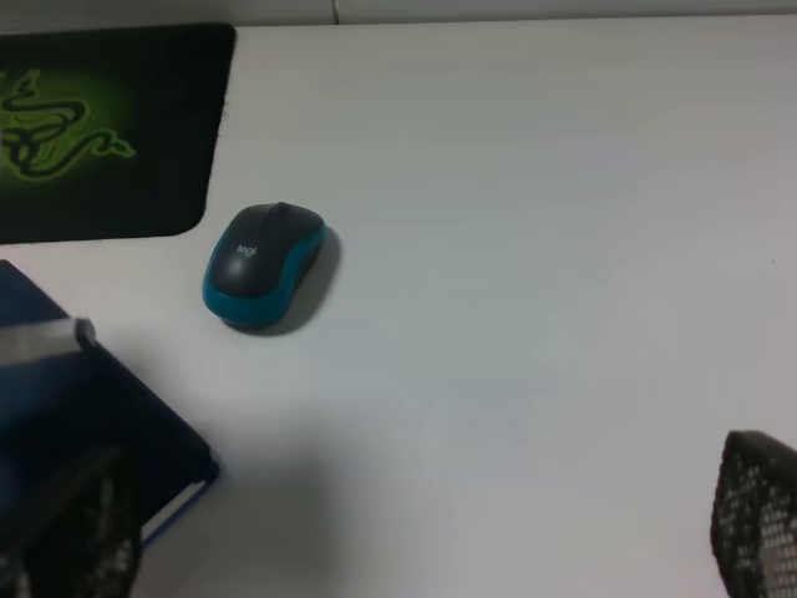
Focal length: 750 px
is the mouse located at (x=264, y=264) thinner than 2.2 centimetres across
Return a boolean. False
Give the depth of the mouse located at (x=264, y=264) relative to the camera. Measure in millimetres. ~430 millimetres.
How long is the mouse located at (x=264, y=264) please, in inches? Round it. ~3 inches.
